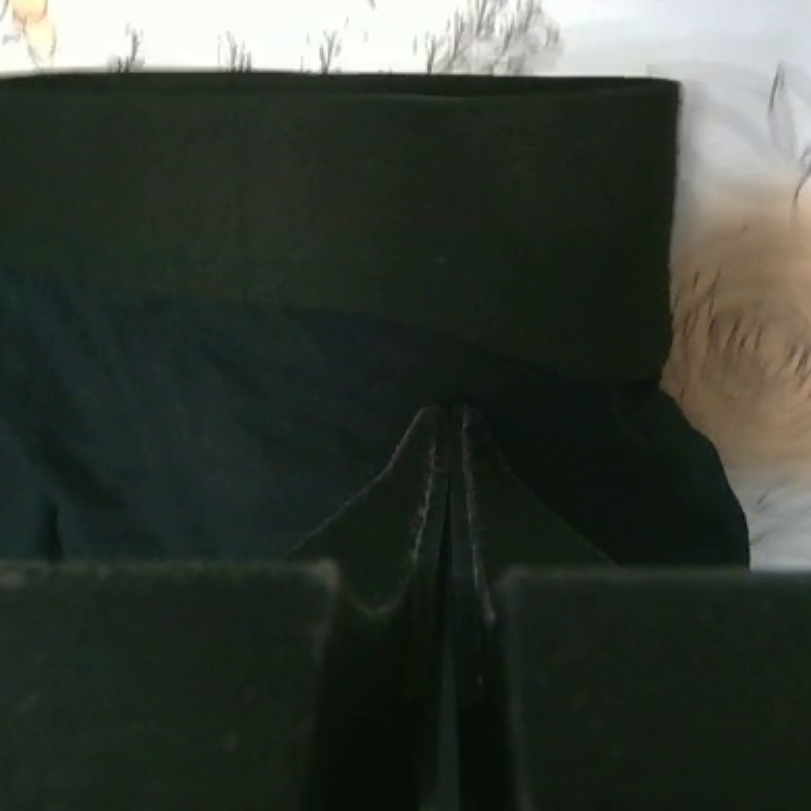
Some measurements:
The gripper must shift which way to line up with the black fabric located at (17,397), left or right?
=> Left.
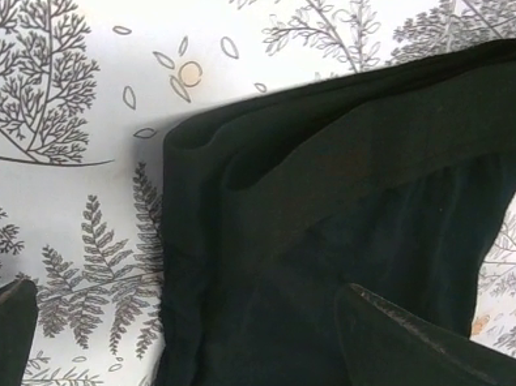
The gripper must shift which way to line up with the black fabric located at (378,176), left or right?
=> Right.
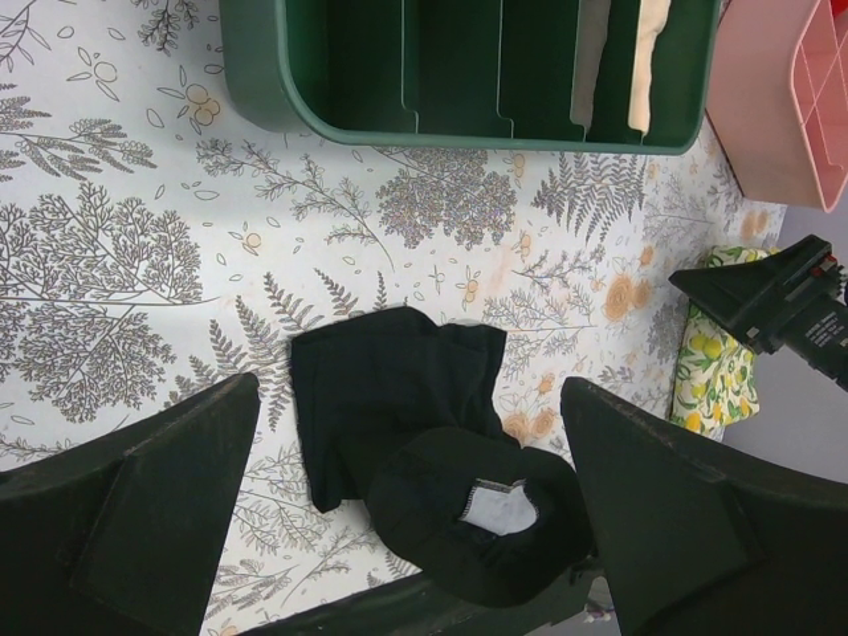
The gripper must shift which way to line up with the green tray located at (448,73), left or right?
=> Right.
